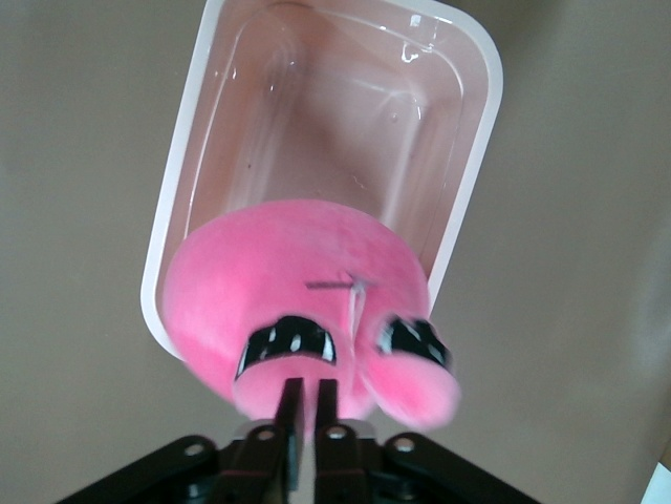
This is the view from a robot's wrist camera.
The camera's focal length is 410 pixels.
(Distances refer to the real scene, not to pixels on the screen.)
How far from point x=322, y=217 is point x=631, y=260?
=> Just about 45.1cm.
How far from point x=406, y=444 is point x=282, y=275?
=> Just about 11.6cm.
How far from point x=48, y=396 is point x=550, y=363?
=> Just about 62.2cm.
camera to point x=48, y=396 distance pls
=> The camera is 48.9cm from point x=48, y=396.
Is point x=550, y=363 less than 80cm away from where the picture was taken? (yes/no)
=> Yes.
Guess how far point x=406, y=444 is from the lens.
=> Looks like 10.8cm.
